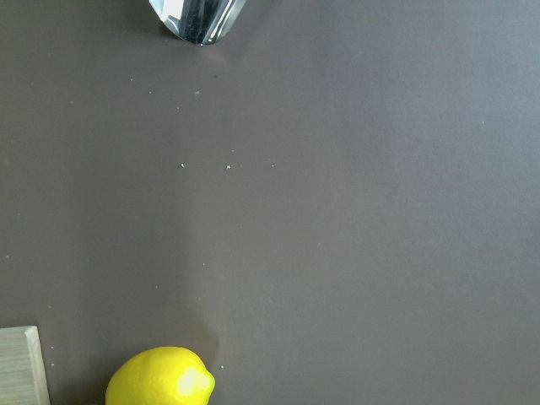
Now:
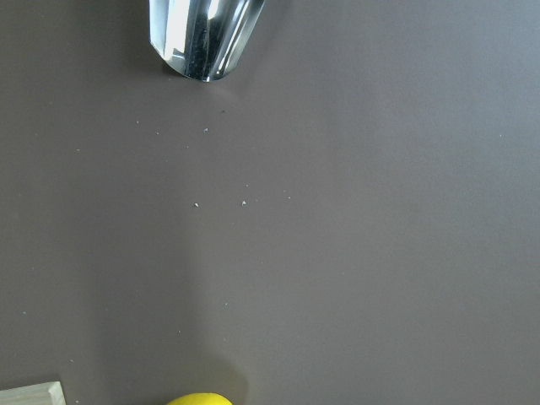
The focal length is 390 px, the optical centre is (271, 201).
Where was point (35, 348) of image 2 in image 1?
[16, 291]
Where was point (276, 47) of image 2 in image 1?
[271, 18]
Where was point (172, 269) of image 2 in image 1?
[154, 226]
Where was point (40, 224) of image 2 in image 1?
[30, 172]
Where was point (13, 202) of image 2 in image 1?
[5, 148]
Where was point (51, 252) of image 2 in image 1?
[38, 200]
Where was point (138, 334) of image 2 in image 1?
[116, 286]
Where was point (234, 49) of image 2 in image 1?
[227, 18]
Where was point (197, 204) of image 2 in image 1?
[183, 165]
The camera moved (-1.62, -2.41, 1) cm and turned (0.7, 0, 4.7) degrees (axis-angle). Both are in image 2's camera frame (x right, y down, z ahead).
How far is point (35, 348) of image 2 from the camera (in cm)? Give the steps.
Match in image 1: (16, 291)
Lens distortion: small
Corrected for the turn = (16, 291) rotated by (-0.7, 0, -4.7) degrees = (24, 317)
Disparity in y = 317 − 348 = -31 px
Pixels from centre = 317 − 201 = 116 px
Depth = (focal length × move down − pixels from centre × move ahead) / disparity = (390 × (-2.41) − 116 × 1) / (-31) = (-939.9 − 116) / (-31) = -1055.9 / (-31) = 34.1 cm
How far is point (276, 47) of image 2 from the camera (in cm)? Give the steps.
Match in image 1: (271, 18)
Lens distortion: small
Corrected for the turn = (271, 18) rotated by (-0.7, 0, -4.7) degrees = (256, 24)
Disparity in y = 24 − 47 = -23 px
Pixels from centre = 24 − 201 = -177 px
Depth = (focal length × move down − pixels from centre × move ahead) / disparity = (390 × (-2.41) − (-177) × 1) / (-23) = (-939.9 − (-177)) / (-23) = -762.9 / (-23) = 33.2 cm
